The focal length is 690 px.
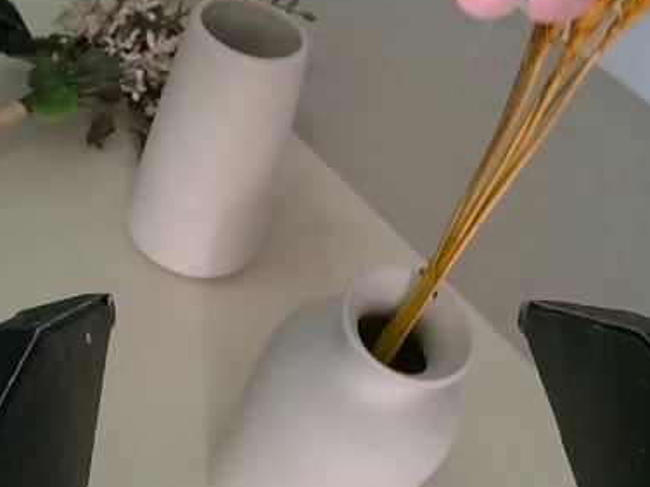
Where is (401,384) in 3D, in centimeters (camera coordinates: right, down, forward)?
(2.4, 4.5, 21.9)

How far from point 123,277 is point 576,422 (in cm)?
31.6

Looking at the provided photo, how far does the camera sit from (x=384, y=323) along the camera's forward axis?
0.816ft

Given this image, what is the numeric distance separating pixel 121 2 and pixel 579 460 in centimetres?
40.8

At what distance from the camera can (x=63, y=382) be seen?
78mm

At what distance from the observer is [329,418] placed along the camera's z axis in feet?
0.767

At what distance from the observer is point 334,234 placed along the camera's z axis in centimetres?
45.6

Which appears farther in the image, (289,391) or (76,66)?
(76,66)

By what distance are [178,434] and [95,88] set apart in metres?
0.218

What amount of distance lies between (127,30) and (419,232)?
0.238 m

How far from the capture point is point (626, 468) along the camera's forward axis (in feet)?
0.269

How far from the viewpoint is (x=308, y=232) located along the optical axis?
449 millimetres

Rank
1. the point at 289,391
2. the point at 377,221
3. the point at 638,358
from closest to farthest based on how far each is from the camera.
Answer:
the point at 638,358, the point at 289,391, the point at 377,221

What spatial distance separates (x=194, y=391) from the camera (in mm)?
345

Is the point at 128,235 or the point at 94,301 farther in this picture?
the point at 128,235

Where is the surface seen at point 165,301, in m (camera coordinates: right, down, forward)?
(-0.089, 0.032, 0.374)

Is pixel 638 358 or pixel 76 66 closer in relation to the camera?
pixel 638 358

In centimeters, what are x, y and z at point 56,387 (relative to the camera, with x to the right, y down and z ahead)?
(-3.1, 1.7, 7.6)

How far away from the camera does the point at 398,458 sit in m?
0.235

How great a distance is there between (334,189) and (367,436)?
0.274 m

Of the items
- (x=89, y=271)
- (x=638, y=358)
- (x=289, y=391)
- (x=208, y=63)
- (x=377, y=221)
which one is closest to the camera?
(x=638, y=358)

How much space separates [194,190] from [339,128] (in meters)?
0.218

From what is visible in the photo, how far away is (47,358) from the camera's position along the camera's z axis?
2.85 inches
